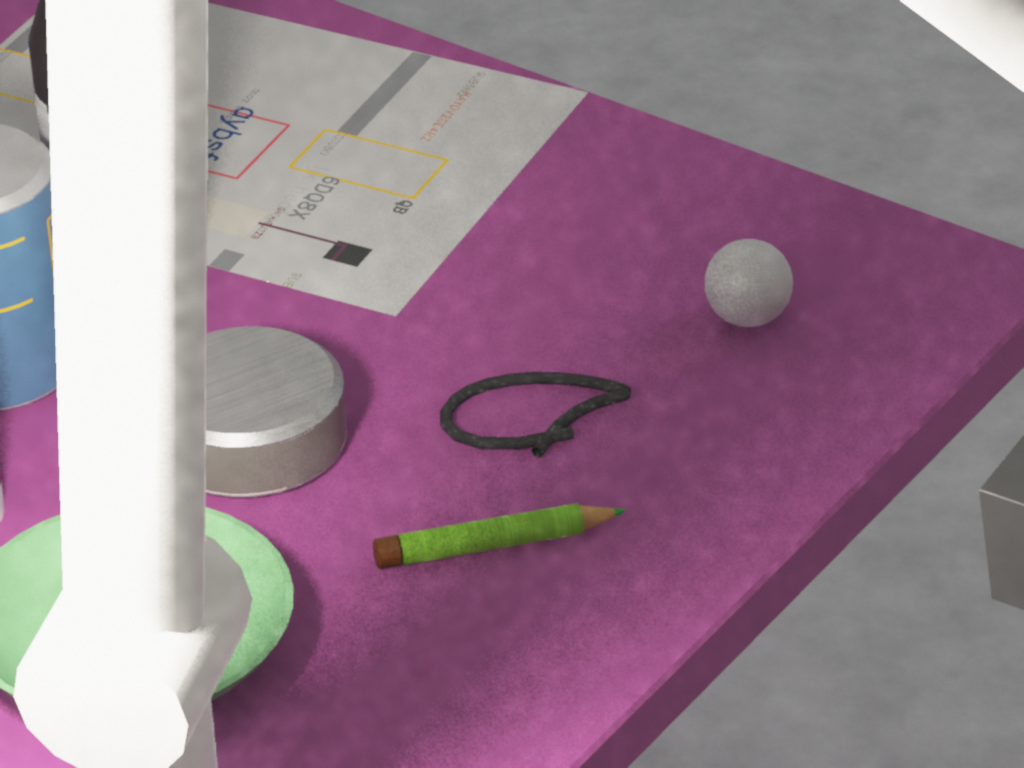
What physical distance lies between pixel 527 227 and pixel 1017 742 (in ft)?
3.142

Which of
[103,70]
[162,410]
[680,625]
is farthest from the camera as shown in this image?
[680,625]

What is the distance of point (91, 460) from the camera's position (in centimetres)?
107.9

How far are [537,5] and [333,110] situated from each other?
63.07 inches

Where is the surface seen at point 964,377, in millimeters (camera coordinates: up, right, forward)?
(3, 201, 1499)

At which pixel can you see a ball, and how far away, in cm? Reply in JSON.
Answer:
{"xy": [748, 282], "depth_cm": 150.6}

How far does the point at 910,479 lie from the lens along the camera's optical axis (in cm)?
148.4

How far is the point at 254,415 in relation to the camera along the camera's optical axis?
1430 millimetres

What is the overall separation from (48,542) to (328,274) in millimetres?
245

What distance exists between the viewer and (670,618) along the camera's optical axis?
137.3cm

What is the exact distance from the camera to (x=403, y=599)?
1386 millimetres

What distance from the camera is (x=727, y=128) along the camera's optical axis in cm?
308.5

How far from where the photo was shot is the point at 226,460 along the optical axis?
56.06 inches

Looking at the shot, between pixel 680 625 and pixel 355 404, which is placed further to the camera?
pixel 355 404

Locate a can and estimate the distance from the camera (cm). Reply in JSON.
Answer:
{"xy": [270, 411], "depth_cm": 143.2}

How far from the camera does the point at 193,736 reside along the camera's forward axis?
3.815 ft

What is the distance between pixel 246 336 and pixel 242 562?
13.6cm

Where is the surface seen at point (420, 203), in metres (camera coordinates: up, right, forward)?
(0.086, -0.044, 1.618)

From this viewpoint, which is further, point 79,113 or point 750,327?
point 750,327
